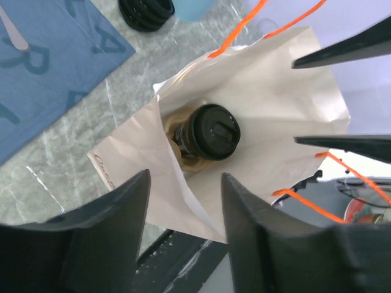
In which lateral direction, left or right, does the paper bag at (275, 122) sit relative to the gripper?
right

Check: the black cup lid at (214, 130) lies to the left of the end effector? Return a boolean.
false

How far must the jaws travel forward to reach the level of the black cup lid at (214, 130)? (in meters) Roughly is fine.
0.16 meters

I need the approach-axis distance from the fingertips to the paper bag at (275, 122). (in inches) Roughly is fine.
6 inches

